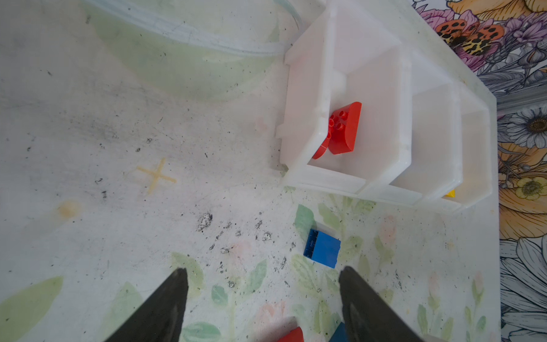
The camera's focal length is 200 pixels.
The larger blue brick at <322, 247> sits 24 centimetres from the camera.
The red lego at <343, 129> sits 25 centimetres from the camera.
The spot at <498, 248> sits 52 centimetres from the camera.
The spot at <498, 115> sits 64 centimetres from the camera.
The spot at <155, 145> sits 17 centimetres from the camera.
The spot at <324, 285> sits 25 centimetres from the camera.
